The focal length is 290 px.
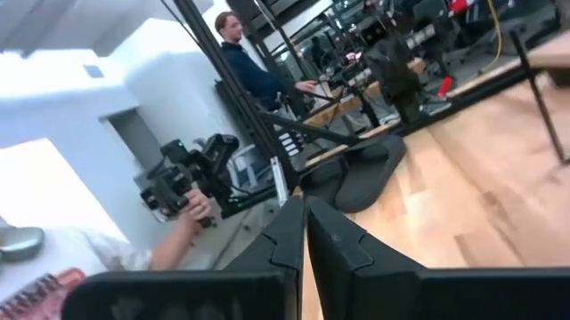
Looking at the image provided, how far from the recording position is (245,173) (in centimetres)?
306.4

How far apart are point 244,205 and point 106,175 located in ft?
11.66

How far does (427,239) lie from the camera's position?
371mm

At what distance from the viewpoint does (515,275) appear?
0.04 m

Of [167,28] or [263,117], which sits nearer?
[263,117]

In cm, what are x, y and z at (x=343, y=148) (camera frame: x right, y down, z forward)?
(17.6, -2.6, 85.8)

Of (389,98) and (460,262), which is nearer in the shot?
(460,262)

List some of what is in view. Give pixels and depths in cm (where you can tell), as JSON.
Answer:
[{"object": "person", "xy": [254, 71]}, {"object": "black slides", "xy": [356, 173], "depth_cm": 61.6}]

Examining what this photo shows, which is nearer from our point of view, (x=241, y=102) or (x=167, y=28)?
(x=241, y=102)

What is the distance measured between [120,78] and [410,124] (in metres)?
4.67

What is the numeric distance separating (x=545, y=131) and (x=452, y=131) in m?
0.18

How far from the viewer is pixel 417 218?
16.60 inches

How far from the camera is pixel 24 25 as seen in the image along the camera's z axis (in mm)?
2981

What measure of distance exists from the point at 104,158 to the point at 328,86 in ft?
10.54

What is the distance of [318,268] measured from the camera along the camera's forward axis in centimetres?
8.6

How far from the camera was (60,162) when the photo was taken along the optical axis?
11.107 ft

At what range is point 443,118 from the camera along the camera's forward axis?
69.5cm

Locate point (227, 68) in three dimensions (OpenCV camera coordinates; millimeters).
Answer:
(-146, -234, 757)
